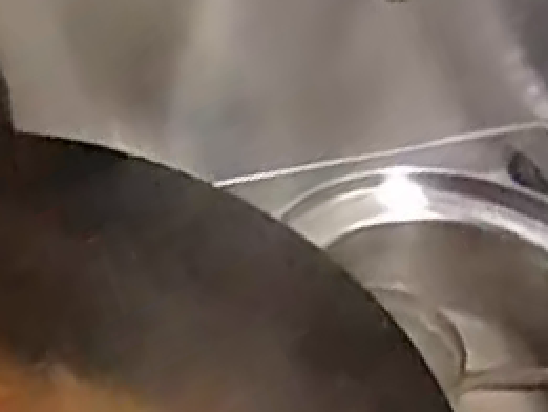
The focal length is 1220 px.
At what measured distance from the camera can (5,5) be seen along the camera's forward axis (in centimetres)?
115.6

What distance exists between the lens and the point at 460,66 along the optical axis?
1.318m

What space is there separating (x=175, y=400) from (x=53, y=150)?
7.67 inches

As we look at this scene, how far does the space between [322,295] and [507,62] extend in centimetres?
66.3

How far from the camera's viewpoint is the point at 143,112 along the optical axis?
119.8 centimetres

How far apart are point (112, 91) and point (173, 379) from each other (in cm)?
51.7

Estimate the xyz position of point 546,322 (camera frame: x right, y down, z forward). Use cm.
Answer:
(22.3, 9.6, 101.9)

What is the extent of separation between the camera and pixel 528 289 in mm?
1025

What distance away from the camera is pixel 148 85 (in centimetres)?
118.8

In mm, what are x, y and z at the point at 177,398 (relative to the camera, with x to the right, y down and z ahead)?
(-58, 115, 728)

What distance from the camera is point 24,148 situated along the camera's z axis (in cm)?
81.3

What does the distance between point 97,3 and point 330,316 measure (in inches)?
23.23

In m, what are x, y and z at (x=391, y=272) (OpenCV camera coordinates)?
(0.100, 0.057, 1.056)

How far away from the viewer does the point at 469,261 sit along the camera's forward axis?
1043 millimetres

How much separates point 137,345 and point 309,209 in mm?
236

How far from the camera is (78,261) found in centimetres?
76.9

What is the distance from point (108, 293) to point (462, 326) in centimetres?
38.8

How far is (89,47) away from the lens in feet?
3.843
